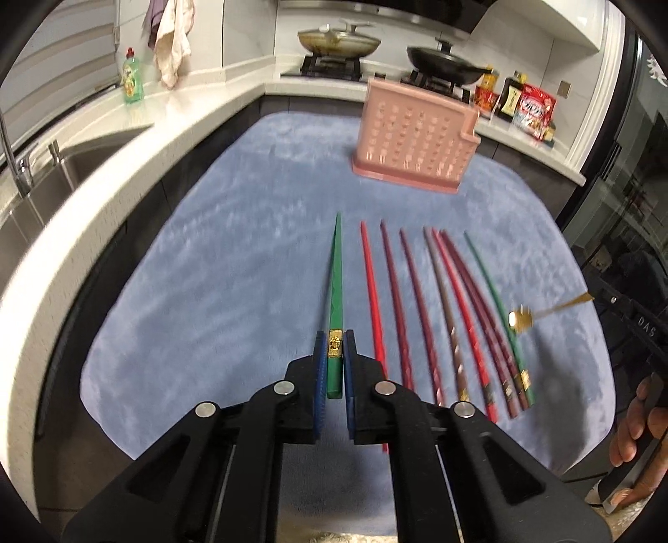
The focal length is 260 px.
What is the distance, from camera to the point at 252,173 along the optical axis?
343 mm

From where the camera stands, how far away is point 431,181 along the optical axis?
0.37 meters

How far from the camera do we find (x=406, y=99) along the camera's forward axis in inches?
10.70

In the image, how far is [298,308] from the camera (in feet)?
0.72

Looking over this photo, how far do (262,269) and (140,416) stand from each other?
0.18 m

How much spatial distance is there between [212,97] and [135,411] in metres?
0.64

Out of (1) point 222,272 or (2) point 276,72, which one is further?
(2) point 276,72

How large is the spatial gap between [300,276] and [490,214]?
0.34 meters

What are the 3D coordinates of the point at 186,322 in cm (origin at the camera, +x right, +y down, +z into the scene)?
(-13.0, 4.5, 19.6)

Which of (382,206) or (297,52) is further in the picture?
(297,52)

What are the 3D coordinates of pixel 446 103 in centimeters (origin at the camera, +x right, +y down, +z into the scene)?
(14.9, -22.4, 26.7)

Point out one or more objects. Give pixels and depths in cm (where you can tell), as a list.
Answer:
- pink holder (413, 138): 32.0 cm
- mat (230, 251): 25.0 cm
- small gold spoon (518, 322): 24.0 cm
- green chopstick (337, 272)

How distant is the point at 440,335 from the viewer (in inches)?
8.70

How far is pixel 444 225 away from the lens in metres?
0.33

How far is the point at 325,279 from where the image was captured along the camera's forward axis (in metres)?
0.24

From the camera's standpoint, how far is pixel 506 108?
777 mm

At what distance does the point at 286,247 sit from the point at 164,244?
5.70 inches

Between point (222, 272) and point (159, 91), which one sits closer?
point (222, 272)
